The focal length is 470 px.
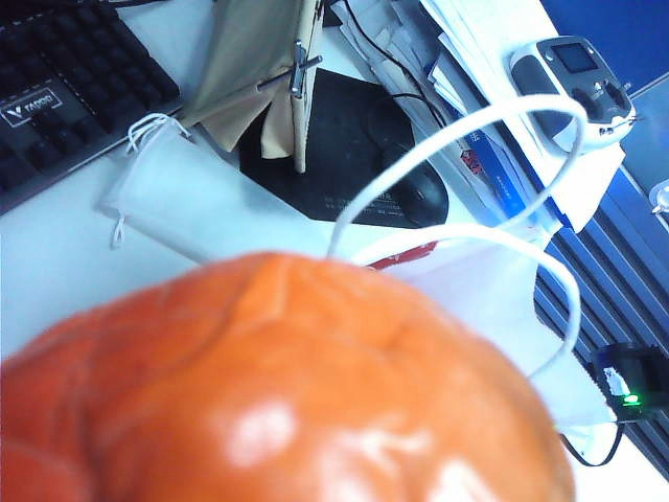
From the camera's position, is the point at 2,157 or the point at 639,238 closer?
the point at 2,157

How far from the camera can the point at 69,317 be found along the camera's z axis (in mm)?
364

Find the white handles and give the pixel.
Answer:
(460, 127)

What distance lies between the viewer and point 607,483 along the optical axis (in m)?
0.621

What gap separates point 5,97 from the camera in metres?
0.354

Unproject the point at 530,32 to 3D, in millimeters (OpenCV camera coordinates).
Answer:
(257, -302, 657)

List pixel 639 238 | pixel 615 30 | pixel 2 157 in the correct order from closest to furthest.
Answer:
pixel 2 157, pixel 615 30, pixel 639 238

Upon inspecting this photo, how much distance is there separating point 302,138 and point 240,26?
0.126 meters

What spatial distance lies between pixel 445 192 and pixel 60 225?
419mm

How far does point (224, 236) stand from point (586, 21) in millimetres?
609

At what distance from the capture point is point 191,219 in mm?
442

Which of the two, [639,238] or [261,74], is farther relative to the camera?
[639,238]

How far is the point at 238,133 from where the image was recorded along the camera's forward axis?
44.0 centimetres

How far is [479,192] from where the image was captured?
679 millimetres

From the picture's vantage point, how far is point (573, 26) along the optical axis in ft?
2.295

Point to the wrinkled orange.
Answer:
[281, 387]

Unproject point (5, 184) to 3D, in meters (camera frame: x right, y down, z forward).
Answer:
(-0.242, -0.049, 0.341)

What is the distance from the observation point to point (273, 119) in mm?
436

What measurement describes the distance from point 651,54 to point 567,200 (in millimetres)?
258
